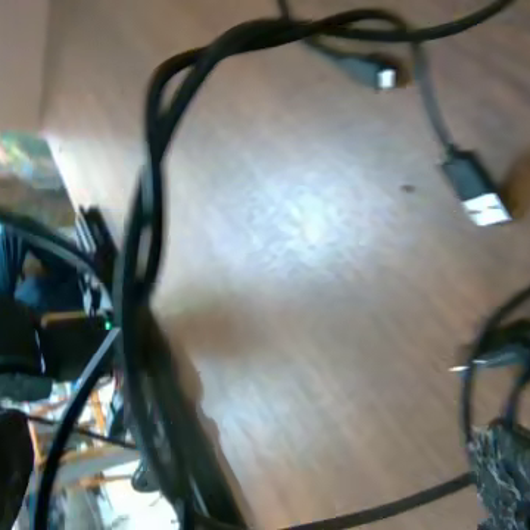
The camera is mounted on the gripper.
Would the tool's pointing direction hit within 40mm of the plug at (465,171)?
No
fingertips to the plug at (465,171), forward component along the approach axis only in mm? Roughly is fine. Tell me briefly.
Roughly 110mm ahead of the tips.
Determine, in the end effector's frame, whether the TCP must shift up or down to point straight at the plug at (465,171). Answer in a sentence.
Go up.
